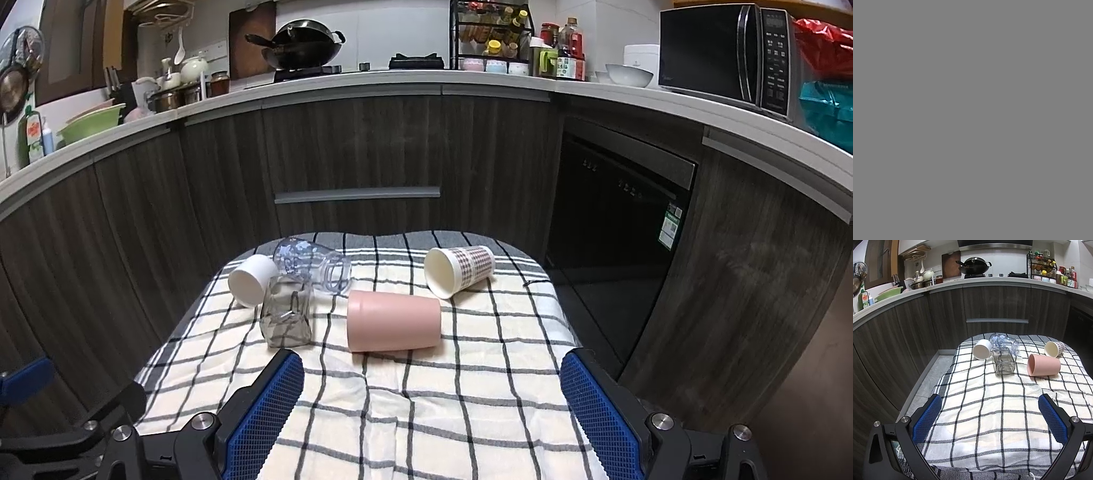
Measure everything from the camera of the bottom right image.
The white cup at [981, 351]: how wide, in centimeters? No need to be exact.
Approximately 7 cm
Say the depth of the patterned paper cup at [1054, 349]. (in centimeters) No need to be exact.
Approximately 44 cm
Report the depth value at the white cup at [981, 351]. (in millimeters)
Approximately 448 mm
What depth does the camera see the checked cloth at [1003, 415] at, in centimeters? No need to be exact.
Approximately 28 cm
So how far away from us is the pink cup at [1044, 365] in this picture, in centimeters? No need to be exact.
Approximately 35 cm
